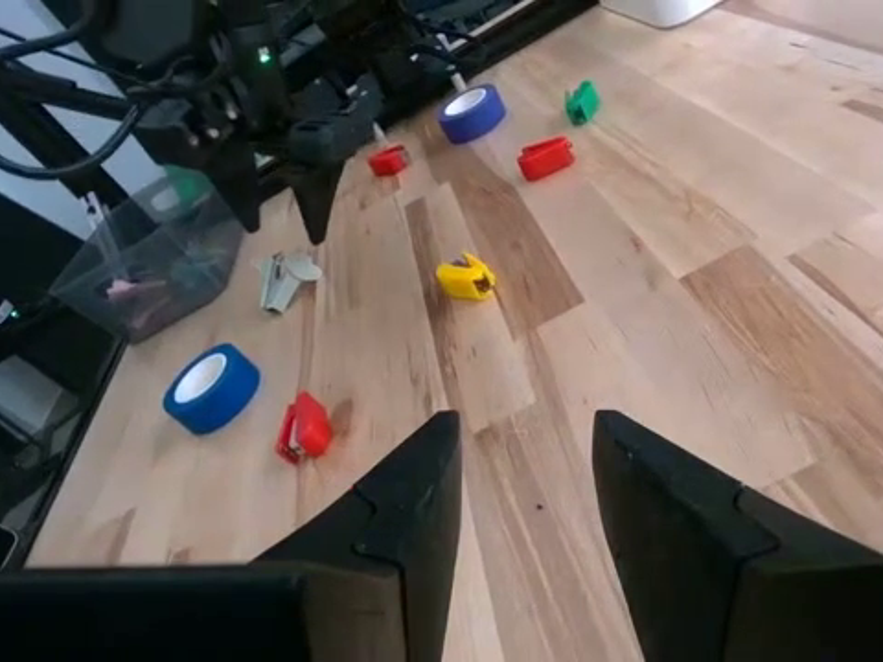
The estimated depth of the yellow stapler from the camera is fourteen inches.
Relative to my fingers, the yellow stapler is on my left.
